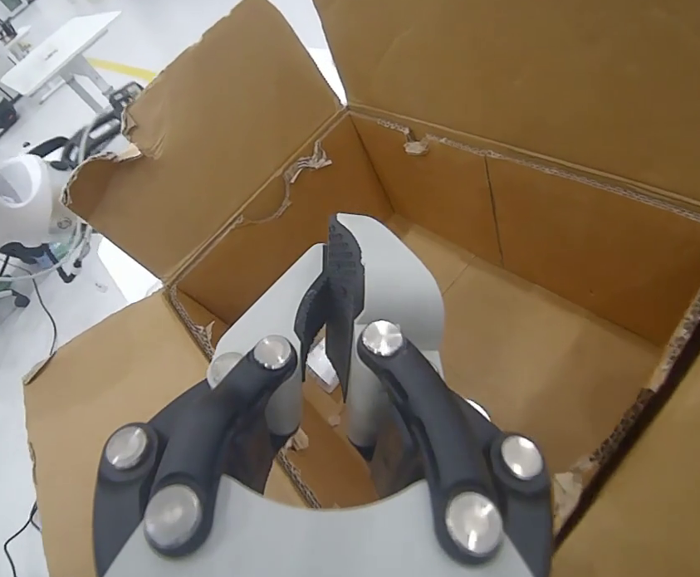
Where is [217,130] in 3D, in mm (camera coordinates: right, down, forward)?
(-107, -125, 300)

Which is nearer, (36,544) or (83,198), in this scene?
(83,198)

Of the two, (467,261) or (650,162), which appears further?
(467,261)

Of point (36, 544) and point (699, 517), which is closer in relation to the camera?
point (699, 517)

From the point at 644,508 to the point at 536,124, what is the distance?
0.627 ft

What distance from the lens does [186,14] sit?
10.513ft

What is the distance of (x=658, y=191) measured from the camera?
7.93 inches

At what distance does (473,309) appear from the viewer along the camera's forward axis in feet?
1.257

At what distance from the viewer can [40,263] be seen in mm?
1914

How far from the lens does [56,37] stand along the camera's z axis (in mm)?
1926

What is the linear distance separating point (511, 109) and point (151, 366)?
28.0 centimetres

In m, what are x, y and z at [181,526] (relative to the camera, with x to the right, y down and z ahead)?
(-0.024, 0.034, 0.058)

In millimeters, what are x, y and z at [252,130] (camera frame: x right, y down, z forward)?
(-83, -130, 315)

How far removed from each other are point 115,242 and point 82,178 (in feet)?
0.168

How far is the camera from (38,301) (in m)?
1.804

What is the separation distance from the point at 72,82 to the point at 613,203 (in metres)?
2.879

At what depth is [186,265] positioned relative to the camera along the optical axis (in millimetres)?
323

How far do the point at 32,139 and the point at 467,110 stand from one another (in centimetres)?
419.5

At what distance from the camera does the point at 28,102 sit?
3.765m

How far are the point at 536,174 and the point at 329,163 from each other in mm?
179

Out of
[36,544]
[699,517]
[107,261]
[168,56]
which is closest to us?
[699,517]

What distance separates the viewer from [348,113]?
1.147ft

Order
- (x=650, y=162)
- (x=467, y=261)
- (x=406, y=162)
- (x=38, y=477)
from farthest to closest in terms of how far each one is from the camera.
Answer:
(x=467, y=261), (x=406, y=162), (x=38, y=477), (x=650, y=162)
